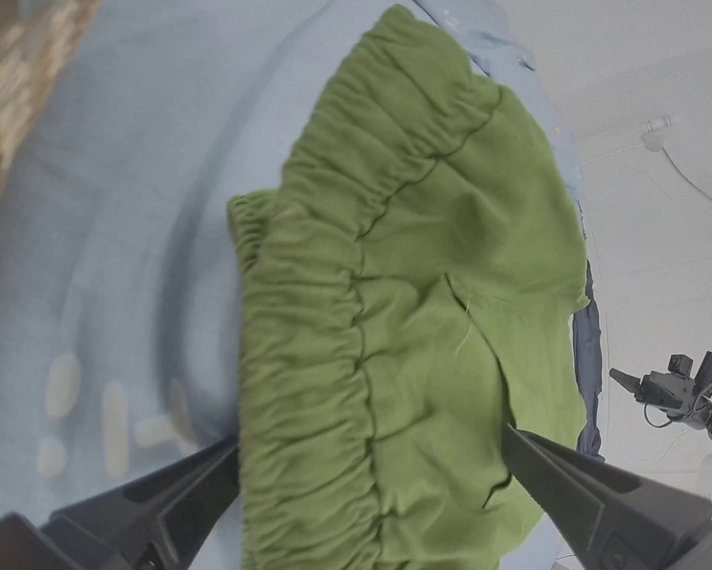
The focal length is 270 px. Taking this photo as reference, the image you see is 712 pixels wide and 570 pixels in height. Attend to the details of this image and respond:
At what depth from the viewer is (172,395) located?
65mm

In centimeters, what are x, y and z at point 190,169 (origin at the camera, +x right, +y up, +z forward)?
(-5.7, 4.0, 8.0)

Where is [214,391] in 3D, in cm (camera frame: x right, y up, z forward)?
(-4.4, -3.2, 7.3)

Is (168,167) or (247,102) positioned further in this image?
(247,102)

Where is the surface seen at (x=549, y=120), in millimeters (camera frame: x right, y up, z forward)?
(424, 381, 455)

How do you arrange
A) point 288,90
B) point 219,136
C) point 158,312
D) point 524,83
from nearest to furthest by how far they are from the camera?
point 158,312 < point 219,136 < point 288,90 < point 524,83

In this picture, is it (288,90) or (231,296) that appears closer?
(231,296)

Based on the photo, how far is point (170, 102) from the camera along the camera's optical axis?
0.253ft

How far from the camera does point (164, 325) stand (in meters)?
0.068

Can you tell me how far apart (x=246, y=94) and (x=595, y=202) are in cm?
126.0

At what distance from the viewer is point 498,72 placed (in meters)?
0.354

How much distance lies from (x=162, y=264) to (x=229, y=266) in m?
0.021

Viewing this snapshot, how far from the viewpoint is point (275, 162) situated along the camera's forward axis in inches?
4.01

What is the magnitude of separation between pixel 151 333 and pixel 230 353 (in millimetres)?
25

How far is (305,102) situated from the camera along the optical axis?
117mm

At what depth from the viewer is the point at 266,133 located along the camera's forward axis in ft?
0.331

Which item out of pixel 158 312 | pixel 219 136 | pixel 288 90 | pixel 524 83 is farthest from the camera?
pixel 524 83

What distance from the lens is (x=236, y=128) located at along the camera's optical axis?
0.093 metres

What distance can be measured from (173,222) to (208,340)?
1.51 inches

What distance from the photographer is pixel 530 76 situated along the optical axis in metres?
0.421

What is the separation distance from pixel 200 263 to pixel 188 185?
0.090ft

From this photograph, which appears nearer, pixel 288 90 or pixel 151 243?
pixel 151 243

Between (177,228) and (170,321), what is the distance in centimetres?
2.9
